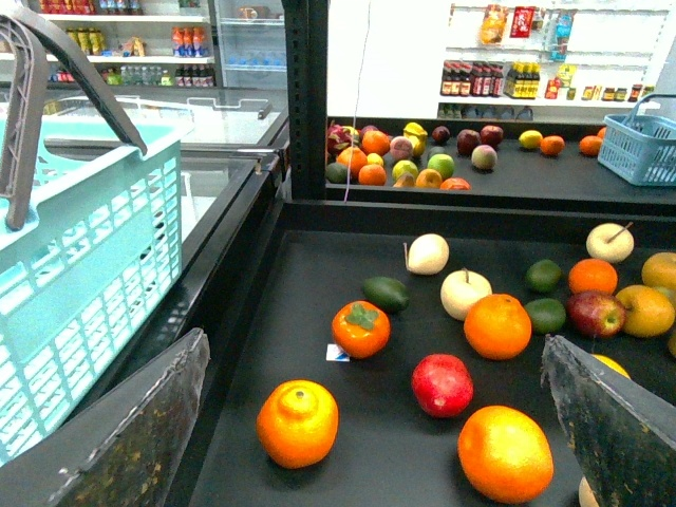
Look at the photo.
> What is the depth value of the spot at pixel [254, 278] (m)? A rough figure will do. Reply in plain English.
The spot at pixel [254, 278] has a depth from the camera of 0.71 metres.
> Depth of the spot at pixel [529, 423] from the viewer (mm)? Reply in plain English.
The spot at pixel [529, 423] has a depth from the camera of 466 millimetres.
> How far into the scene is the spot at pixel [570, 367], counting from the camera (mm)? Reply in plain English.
The spot at pixel [570, 367] lies at roughly 90 millimetres from the camera.
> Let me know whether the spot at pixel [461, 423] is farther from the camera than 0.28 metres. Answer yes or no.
Yes
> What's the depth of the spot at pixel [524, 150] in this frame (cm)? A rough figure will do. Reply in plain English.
From where the picture was taken, the spot at pixel [524, 150] is about 161 centimetres away.
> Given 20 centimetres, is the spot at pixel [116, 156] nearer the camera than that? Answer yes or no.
No
